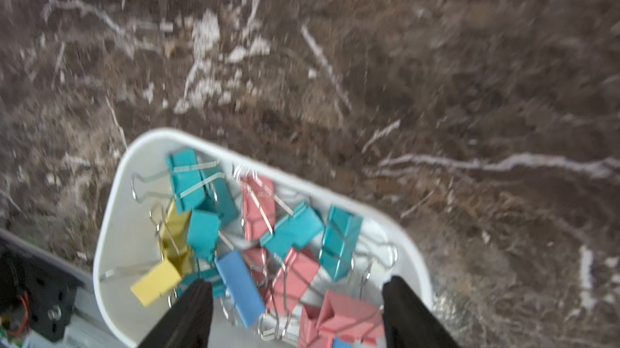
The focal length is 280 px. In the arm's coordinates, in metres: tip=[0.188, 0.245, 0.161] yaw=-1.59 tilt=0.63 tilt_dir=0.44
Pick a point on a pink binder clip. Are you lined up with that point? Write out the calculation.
Pink binder clip: at (351, 319)
Going straight down, the gripper lands at: (347, 220)
Gap right in the picture ~ 0.003 m
Gap up in the picture ~ -0.064 m
Picture right, in the arm's axes = (cos(yaw), sin(yaw)) = (cos(-1.59), sin(-1.59)) = (-0.019, -1.000)
Picture up, in the arm's axes = (-sin(yaw), cos(yaw)) = (1.000, -0.019)
Move = gap right * picture right + gap up * picture up = 0.003 * (-0.019, -1.000) + (-0.064) * (1.000, -0.019) = (-0.064, -0.002) m
Target = tip + move = (0.188, 0.245) + (-0.064, -0.002) = (0.124, 0.243) m
Length of the move = sqrt((-0.064)**2 + (-0.002)**2) = 0.064 m
Lined up (within 0.02 m)? 0.064 >= 0.02, so no
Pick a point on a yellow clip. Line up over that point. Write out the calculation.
Yellow clip: at (161, 279)
Going straight down, the gripper lands at: (347, 220)
Gap right in the picture ~ -0.141 m
Gap up in the picture ~ -0.044 m
Picture right, in the arm's axes = (cos(yaw), sin(yaw)) = (cos(-1.59), sin(-1.59)) = (-0.019, -1.000)
Picture up, in the arm's axes = (-sin(yaw), cos(yaw)) = (1.000, -0.019)
Move = gap right * picture right + gap up * picture up = -0.141 * (-0.019, -1.000) + (-0.044) * (1.000, -0.019) = (-0.041, 0.142) m
Target = tip + move = (0.188, 0.245) + (-0.041, 0.142) = (0.147, 0.387) m
Length of the move = sqrt((-0.041)**2 + 0.142**2) = 0.148 m
Lined up to begin with (within 0.02 m)? 0.148 >= 0.02, so no
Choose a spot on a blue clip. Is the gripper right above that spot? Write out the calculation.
Blue clip: at (231, 266)
Going straight down, the gripper lands at: (347, 220)
Gap right in the picture ~ -0.085 m
Gap up in the picture ~ -0.033 m
Picture right, in the arm's axes = (cos(yaw), sin(yaw)) = (cos(-1.59), sin(-1.59)) = (-0.019, -1.000)
Picture up, in the arm's axes = (-sin(yaw), cos(yaw)) = (1.000, -0.019)
Move = gap right * picture right + gap up * picture up = -0.085 * (-0.019, -1.000) + (-0.033) * (1.000, -0.019) = (-0.031, 0.086) m
Target = tip + move = (0.188, 0.245) + (-0.031, 0.086) = (0.157, 0.331) m
Length of the move = sqrt((-0.031)**2 + 0.086**2) = 0.091 m
Lined up (within 0.02 m)? 0.091 >= 0.02, so no
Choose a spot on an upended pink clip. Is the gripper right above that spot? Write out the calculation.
Upended pink clip: at (301, 266)
Going straight down, the gripper lands at: (347, 220)
Gap right in the picture ~ -0.036 m
Gap up in the picture ~ -0.036 m
Picture right, in the arm's axes = (cos(yaw), sin(yaw)) = (cos(-1.59), sin(-1.59)) = (-0.019, -1.000)
Picture up, in the arm's axes = (-sin(yaw), cos(yaw)) = (1.000, -0.019)
Move = gap right * picture right + gap up * picture up = -0.036 * (-0.019, -1.000) + (-0.036) * (1.000, -0.019) = (-0.035, 0.037) m
Target = tip + move = (0.188, 0.245) + (-0.035, 0.037) = (0.153, 0.282) m
Length of the move = sqrt((-0.035)**2 + 0.037**2) = 0.051 m
Lined up (within 0.02 m)? 0.051 >= 0.02, so no
